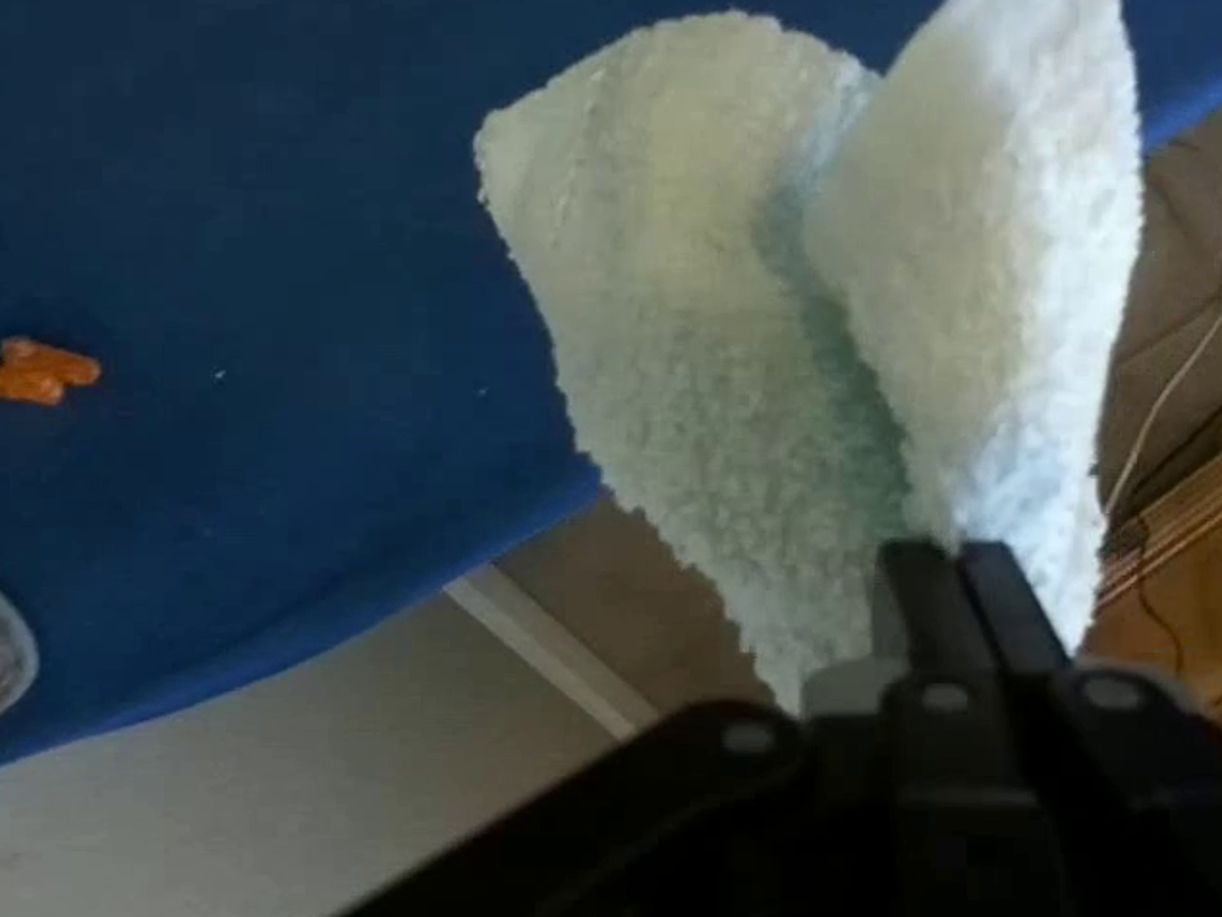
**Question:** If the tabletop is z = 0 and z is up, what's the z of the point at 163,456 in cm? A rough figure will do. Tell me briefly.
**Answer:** Relative to the tabletop, the height of the point at 163,456 is 0 cm.

